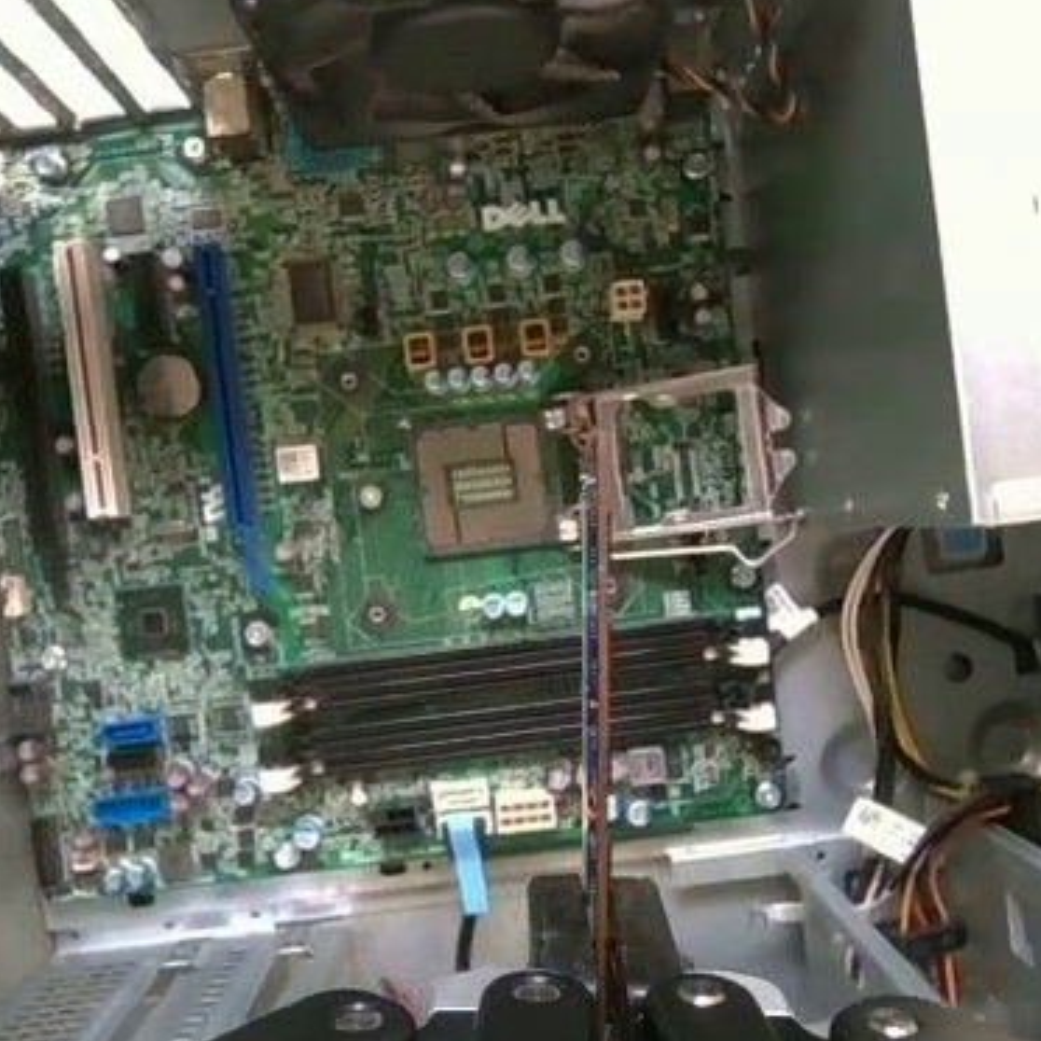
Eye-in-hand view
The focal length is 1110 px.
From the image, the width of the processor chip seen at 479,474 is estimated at 39mm.
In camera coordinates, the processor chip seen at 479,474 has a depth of 354mm.
